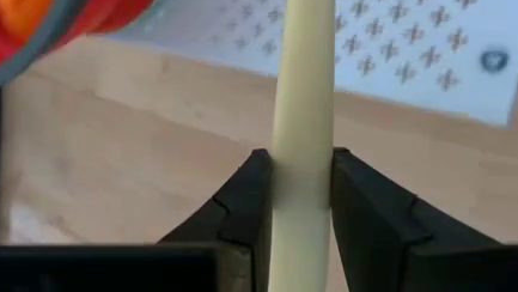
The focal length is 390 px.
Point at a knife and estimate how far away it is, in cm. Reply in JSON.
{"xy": [303, 86], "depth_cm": 10.6}
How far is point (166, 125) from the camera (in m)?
0.411
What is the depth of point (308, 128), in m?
0.105
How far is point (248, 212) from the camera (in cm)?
6.8
